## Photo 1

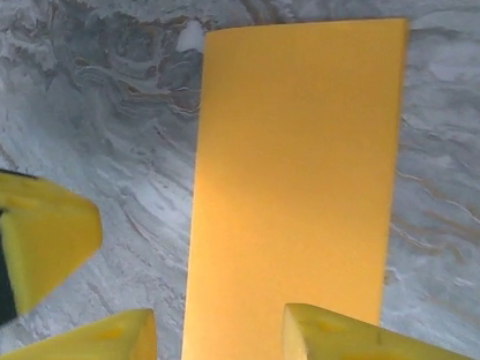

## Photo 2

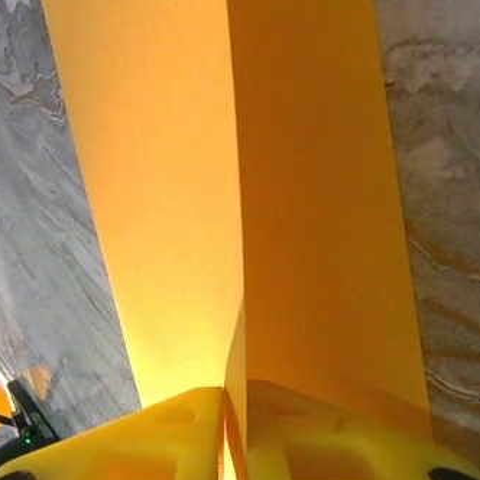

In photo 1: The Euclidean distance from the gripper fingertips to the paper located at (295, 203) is 119 millimeters.
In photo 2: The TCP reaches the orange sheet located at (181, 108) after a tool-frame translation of 9 millimeters left, 43 millimeters up and 27 millimeters forward.
